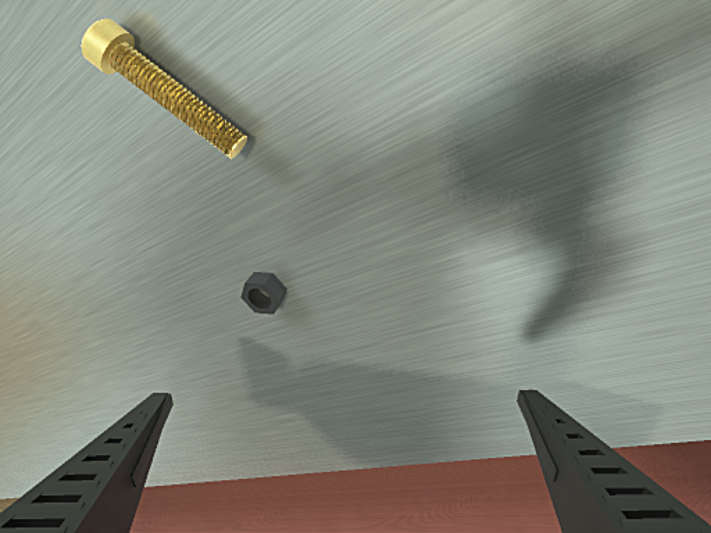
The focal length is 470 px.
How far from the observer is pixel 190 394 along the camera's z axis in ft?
0.72

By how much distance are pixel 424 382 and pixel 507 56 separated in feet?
0.36

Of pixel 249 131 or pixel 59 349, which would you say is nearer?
pixel 249 131

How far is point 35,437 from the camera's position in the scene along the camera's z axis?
11.98 inches

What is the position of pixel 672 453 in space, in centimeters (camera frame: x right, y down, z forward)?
(33.0, 19.4, 49.1)

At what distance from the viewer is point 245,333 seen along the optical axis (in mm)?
183

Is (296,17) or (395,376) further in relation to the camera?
(395,376)

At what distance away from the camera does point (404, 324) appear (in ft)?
0.51

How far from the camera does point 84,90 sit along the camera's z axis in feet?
0.47

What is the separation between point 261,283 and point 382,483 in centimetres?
59.1

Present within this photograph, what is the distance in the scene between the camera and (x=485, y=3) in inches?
3.91

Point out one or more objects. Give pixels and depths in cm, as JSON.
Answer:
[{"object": "nut", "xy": [258, 297], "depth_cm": 16.6}, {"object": "bolt", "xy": [121, 57], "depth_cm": 12.3}]

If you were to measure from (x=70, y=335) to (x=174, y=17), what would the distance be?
16.5cm

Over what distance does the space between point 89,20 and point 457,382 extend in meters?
0.16

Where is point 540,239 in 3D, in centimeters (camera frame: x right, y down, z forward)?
(4.9, -0.7, 12.5)

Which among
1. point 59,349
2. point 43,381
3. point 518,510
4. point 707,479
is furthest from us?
point 518,510

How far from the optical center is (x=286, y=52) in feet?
0.39

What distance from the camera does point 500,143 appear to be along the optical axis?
11.4cm
